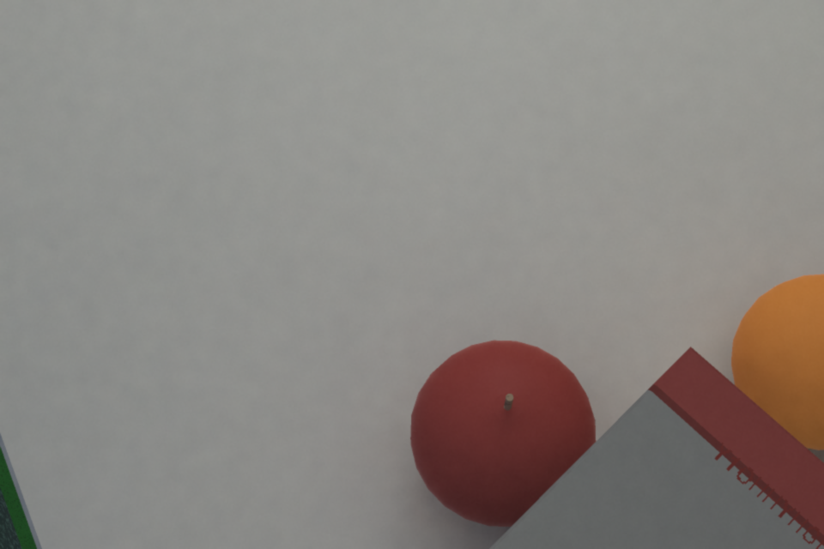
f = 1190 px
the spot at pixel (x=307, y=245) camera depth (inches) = 19.2
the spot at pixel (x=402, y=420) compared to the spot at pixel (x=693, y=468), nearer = spot at pixel (x=693, y=468)
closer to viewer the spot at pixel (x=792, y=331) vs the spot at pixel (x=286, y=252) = spot at pixel (x=792, y=331)
